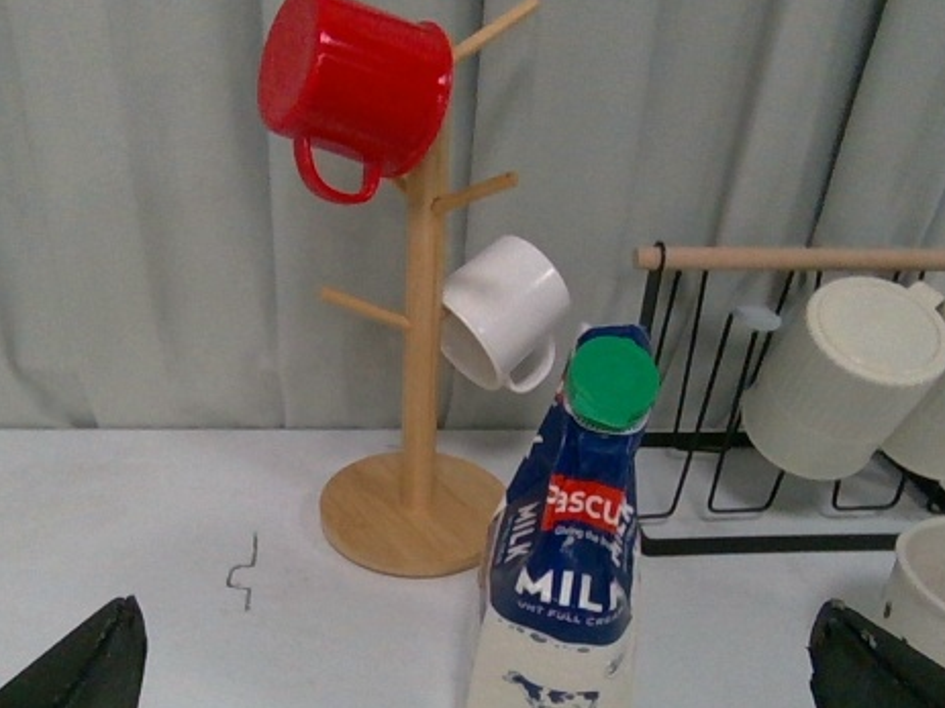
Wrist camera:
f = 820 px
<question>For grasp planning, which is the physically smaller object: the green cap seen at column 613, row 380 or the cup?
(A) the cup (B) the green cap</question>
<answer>(B)</answer>
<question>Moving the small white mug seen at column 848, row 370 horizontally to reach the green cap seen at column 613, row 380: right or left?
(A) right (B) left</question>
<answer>(B)</answer>
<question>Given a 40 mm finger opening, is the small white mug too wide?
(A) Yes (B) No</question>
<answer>(A)</answer>
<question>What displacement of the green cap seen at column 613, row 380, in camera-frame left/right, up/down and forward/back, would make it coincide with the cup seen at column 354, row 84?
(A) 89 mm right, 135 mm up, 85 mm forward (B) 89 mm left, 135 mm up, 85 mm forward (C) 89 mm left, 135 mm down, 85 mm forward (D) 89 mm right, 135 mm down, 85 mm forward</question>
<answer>(B)</answer>
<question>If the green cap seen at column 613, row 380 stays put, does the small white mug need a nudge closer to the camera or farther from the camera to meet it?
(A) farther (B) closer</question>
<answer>(B)</answer>
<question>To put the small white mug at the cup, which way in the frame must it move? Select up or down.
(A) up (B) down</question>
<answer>(A)</answer>
